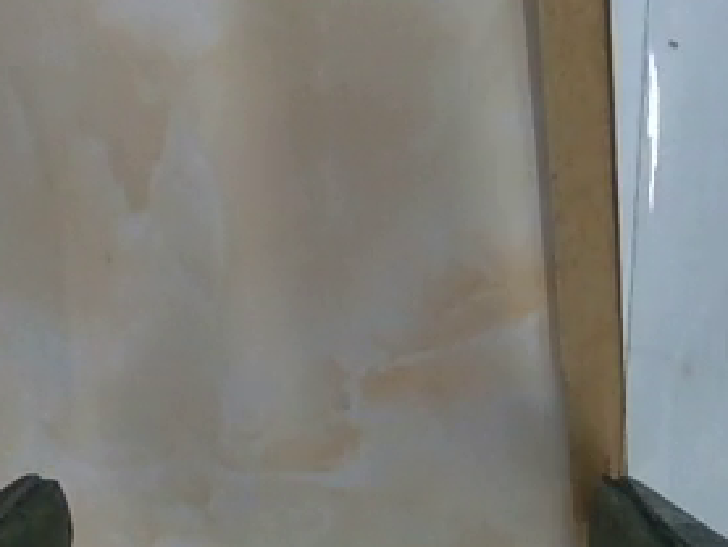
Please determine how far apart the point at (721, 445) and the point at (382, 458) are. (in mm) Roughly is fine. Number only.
45
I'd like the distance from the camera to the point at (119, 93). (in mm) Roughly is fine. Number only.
149
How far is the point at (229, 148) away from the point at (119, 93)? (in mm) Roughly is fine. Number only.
16
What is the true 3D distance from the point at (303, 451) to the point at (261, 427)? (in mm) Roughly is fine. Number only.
7
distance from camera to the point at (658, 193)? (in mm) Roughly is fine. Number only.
142
